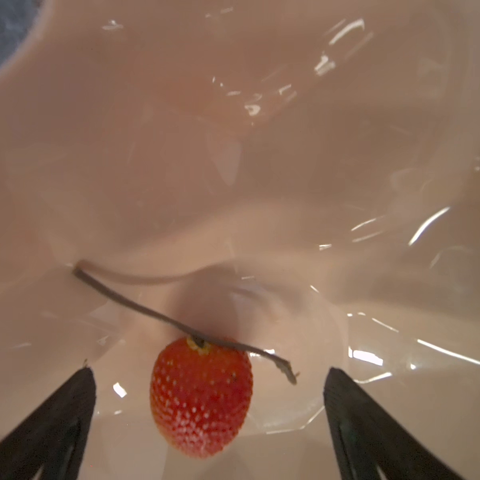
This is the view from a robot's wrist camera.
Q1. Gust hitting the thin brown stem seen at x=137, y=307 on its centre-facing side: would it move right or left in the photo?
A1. Left

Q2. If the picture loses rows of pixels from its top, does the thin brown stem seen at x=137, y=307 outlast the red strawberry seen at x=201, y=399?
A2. No

